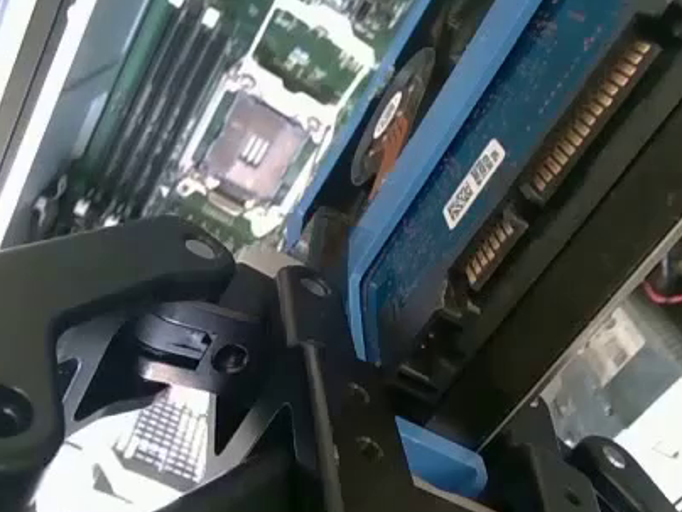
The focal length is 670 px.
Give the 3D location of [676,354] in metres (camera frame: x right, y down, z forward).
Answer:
(0.192, 0.056, 0.369)

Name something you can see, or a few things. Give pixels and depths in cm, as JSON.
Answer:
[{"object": "disk", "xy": [537, 156], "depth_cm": 9.5}]

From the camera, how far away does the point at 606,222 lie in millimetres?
89

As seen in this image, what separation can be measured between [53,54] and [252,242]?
0.215 metres

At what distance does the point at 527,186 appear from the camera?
0.096 meters

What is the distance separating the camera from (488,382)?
3.94 inches

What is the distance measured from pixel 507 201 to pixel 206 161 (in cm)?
36.9

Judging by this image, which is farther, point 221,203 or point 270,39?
point 221,203

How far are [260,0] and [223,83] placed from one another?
54mm

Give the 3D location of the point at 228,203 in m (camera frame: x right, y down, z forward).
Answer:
(-0.075, -0.034, 0.455)

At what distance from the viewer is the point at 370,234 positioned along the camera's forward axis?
12.9 cm

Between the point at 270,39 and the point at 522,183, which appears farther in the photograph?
the point at 270,39

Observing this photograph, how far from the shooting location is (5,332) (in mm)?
73

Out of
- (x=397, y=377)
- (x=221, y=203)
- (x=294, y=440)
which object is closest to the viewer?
(x=294, y=440)

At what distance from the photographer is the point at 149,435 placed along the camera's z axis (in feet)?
1.744

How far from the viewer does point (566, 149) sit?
0.304 ft

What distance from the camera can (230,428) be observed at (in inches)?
4.13

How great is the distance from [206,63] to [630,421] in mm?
327
